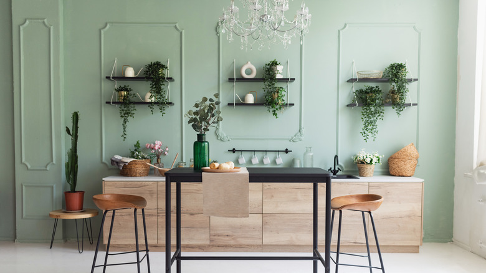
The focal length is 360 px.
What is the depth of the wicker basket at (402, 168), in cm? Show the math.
Opposite edges: (387, 162), (417, 164)
Actual size ≈ 34.3 cm
Size in pixels = sqrt((417 - 387)^2 + (164 - 162)^2) = 30 px
Distance = focal length * actual size / size in pixels = 360 * 34.3 / 30 = 411.6 cm
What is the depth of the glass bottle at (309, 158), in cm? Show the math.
Opposite edges: (308, 146), (308, 167)
Actual size ≈ 24.9 cm
Size in pixels = 167 - 146 = 21 px
Distance = focal length * actual size / size in pixels = 360 * 24.9 / 21 = 426.9 cm
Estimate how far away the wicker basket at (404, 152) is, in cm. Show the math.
Opposite edges: (389, 156), (418, 158)
Actual size ≈ 34.1 cm
Size in pixels = sqrt((418 - 389)^2 + (158 - 156)^2) = 29 px
Distance = focal length * actual size / size in pixels = 360 * 34.1 / 29 = 423.3 cm
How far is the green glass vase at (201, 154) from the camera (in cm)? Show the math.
Opposite edges: (199, 133), (200, 170)
Actual size ≈ 29.7 cm
Size in pixels = sqrt((200 - 199)^2 + (170 - 133)^2) = 37 px
Distance = focal length * actual size / size in pixels = 360 * 29.7 / 37 = 289.0 cm
